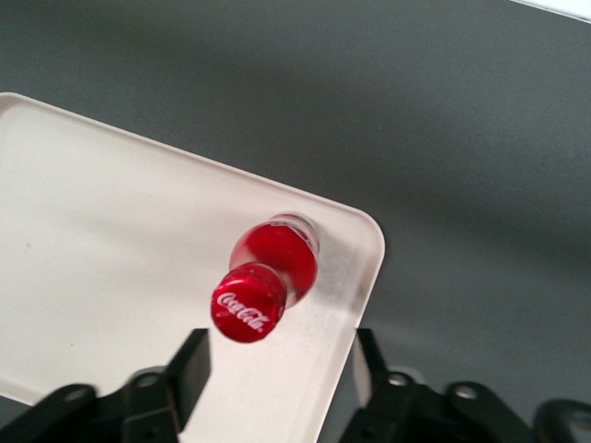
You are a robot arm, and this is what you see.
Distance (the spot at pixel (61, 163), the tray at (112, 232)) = 3.0 inches
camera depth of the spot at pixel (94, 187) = 12.6 inches
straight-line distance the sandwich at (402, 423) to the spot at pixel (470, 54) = not visible
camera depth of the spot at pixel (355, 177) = 12.3 inches
